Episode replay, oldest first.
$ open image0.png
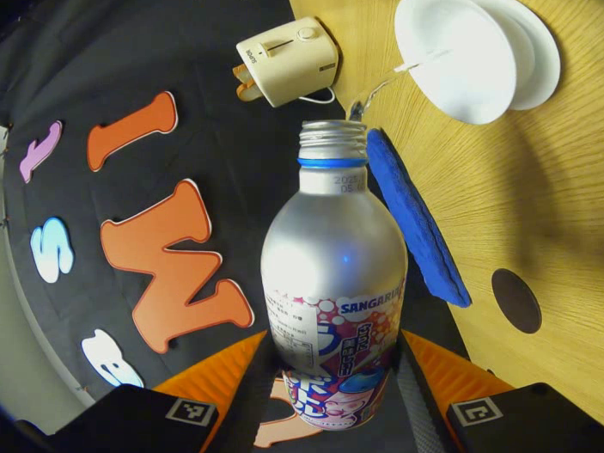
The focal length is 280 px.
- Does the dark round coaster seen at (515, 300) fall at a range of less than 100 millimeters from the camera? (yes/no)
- No.
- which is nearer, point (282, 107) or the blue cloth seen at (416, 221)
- The blue cloth seen at (416, 221).
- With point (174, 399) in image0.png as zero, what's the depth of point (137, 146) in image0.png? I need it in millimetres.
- 469 millimeters.
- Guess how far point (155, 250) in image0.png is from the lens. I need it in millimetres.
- 541 millimeters.
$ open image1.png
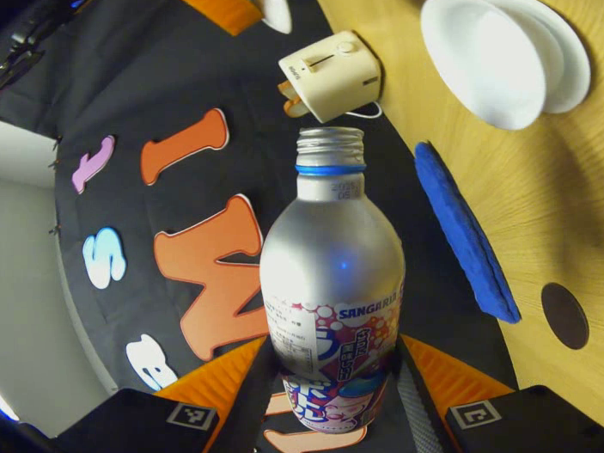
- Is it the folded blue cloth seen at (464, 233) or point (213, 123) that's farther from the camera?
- Point (213, 123).
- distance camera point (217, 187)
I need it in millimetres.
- 622 millimeters.
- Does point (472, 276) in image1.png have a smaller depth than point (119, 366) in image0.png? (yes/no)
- Yes.
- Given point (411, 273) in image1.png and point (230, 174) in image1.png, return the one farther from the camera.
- Point (230, 174) in image1.png.
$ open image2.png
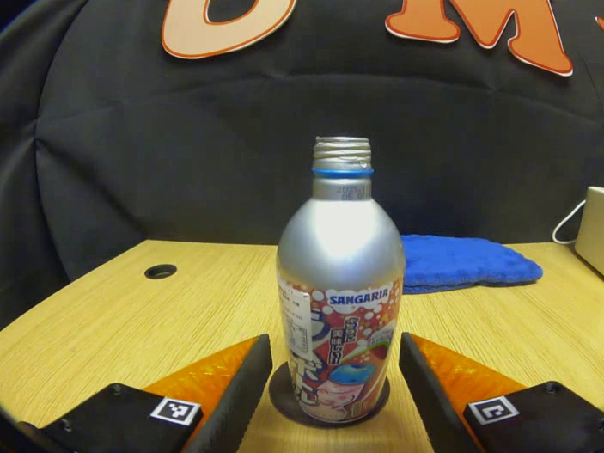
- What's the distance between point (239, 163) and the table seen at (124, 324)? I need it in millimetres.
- 304 millimeters.
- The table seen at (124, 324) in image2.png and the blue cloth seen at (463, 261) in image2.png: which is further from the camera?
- The blue cloth.
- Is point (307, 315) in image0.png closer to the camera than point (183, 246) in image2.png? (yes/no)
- Yes.
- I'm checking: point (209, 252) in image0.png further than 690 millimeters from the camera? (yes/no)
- No.
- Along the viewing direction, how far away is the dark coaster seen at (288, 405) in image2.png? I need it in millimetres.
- 147 millimeters.
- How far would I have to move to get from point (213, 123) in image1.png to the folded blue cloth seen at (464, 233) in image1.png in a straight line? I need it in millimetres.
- 579 millimeters.
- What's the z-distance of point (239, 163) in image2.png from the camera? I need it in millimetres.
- 409 millimeters.
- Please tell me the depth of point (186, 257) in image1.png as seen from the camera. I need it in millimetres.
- 611 millimeters.
